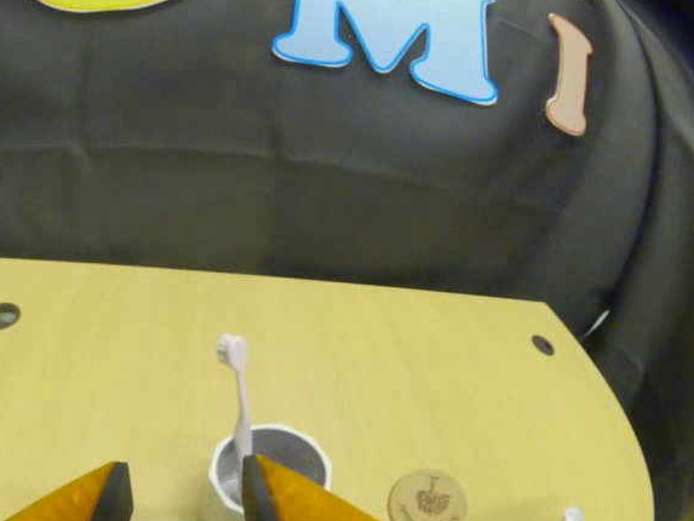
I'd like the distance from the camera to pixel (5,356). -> About 31.8 cm
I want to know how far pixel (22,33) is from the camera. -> About 37.9 cm
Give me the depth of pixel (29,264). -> About 49.5 cm
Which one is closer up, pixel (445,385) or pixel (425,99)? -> Pixel (445,385)
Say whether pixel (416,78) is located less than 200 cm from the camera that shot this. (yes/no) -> Yes
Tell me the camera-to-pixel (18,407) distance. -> About 27.1 cm
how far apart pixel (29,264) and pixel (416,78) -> About 79.9 cm
